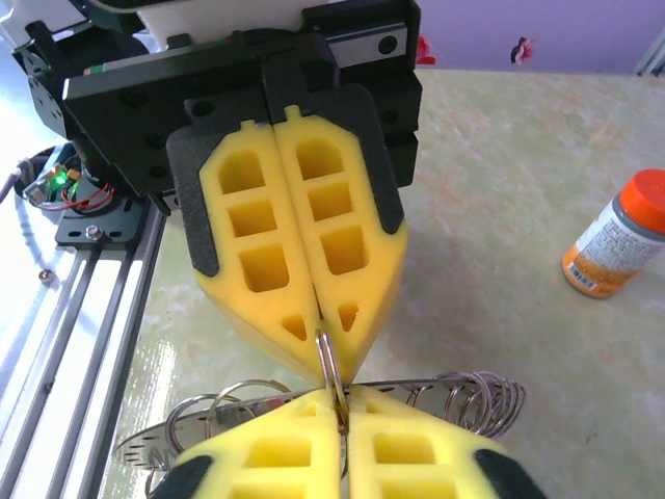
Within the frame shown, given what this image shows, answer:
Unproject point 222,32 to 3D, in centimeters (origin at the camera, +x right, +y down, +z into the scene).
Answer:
(-3.2, -6.1, 11.3)

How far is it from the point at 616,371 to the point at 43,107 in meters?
0.502

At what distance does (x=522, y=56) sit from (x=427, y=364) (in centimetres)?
59.6

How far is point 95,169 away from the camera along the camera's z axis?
374mm

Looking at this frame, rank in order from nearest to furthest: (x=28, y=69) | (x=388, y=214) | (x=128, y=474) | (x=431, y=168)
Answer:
(x=388, y=214)
(x=128, y=474)
(x=28, y=69)
(x=431, y=168)

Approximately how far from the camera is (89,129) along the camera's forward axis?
0.359 feet

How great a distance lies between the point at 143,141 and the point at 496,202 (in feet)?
1.259

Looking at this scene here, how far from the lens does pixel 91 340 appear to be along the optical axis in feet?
1.013

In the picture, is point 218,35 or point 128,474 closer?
point 218,35

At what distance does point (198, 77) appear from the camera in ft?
0.341

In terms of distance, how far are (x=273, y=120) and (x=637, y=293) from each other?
0.403m

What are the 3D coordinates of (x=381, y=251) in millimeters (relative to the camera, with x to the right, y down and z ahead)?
(11, 0, 94)

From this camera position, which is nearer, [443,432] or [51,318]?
[443,432]

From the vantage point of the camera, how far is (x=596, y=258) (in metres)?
0.331

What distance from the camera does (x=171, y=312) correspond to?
0.326 m

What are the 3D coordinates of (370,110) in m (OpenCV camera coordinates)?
(0.009, -0.034, 0.100)

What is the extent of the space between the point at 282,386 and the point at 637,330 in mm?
304

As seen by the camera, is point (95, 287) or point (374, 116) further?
point (95, 287)

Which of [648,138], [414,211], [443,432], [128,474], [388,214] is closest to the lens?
[443,432]

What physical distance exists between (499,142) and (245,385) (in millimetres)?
401

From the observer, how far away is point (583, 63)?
2.247 ft

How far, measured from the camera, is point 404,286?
1.167ft

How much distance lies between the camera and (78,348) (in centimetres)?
30.4
